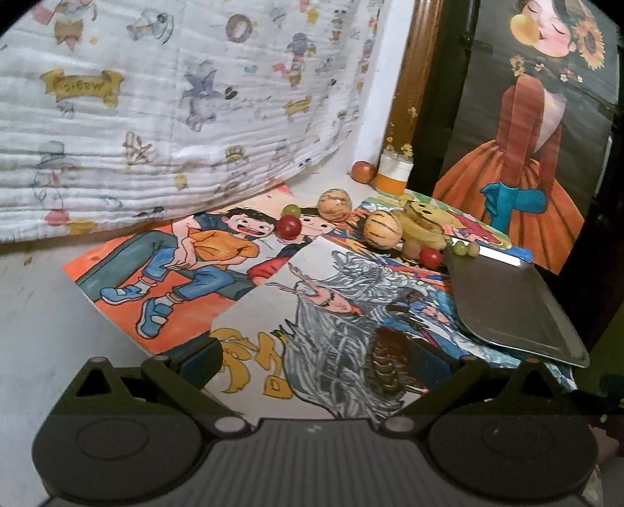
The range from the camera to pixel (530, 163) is 72.8 centimetres.
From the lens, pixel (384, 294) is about 28.4 centimetres away.
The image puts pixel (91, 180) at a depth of 17.6 centimetres.
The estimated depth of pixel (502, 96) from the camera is 68.0 centimetres.
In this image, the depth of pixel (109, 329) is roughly 16.2 centimetres.
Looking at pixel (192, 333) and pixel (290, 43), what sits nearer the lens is pixel (192, 333).
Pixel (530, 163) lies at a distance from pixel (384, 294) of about 88.4 centimetres.
